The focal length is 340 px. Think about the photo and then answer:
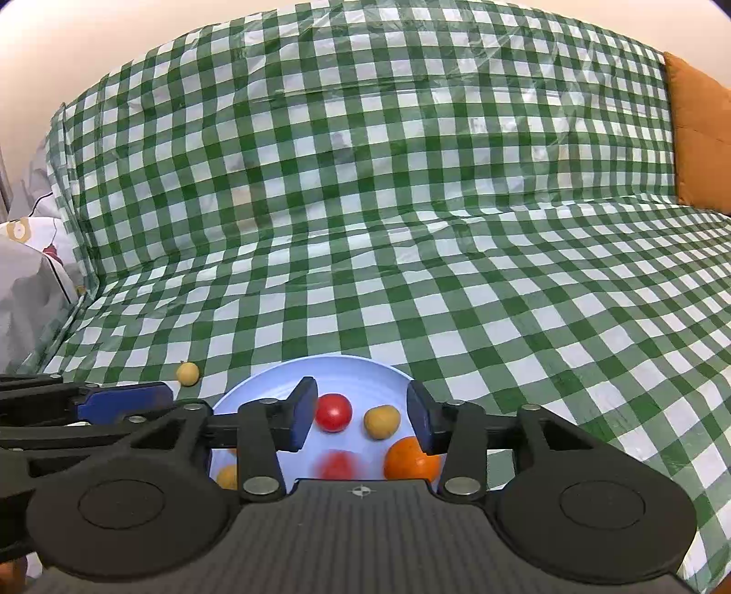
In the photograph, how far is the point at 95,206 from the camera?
1.596 feet

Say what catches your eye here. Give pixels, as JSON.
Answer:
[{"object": "blurred red fruit", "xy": [339, 464]}, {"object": "grey pillow", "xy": [28, 283]}]

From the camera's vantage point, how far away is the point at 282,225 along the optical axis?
1.882 ft

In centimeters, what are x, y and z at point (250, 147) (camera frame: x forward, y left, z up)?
(50.7, 18.8, 26.5)

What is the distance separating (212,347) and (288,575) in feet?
1.23

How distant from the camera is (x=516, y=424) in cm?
8.6

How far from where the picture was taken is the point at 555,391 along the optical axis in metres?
0.26

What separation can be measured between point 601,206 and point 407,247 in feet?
1.36

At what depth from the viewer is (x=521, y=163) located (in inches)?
21.63

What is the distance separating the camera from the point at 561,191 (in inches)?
22.47

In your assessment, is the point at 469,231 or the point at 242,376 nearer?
the point at 242,376

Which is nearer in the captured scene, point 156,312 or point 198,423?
point 198,423

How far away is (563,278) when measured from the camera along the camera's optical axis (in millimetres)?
384

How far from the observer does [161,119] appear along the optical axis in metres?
0.47

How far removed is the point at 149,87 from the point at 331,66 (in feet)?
1.11

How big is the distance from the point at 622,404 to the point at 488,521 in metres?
0.28

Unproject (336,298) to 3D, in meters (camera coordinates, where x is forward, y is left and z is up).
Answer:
(0.413, 0.031, 0.010)
